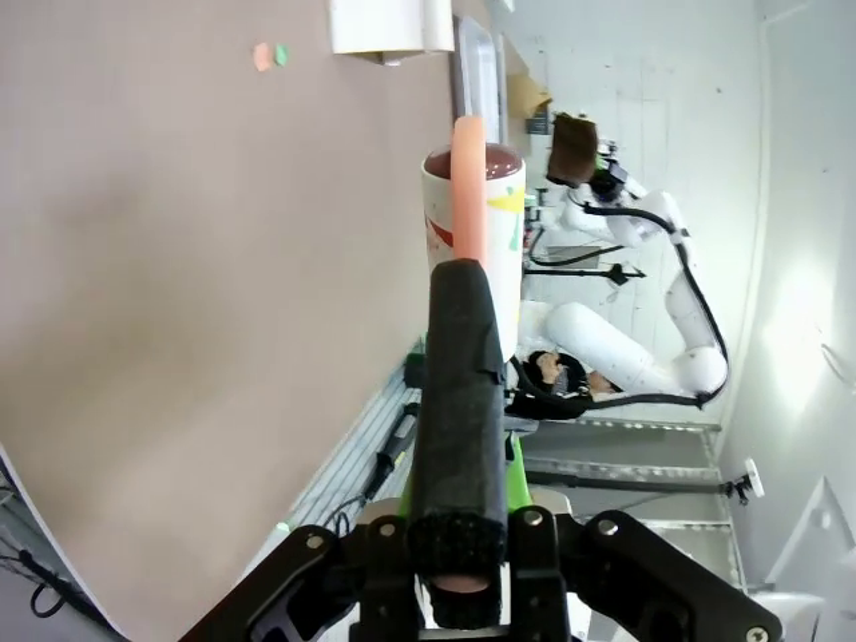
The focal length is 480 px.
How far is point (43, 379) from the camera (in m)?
0.159
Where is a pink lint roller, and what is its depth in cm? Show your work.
Position in the image: (468, 228)
Endpoints: (451, 191), (486, 191)
Size in pixels = 486 − 451 = 35 px
Real size ≈ 1.2 cm
Distance = focal length × real size / size in pixels = 480 × 1.2 / 35 = 16.5 cm
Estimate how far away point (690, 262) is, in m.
1.068
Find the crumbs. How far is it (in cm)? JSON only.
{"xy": [262, 56], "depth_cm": 27.8}
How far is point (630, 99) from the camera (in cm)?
326.0
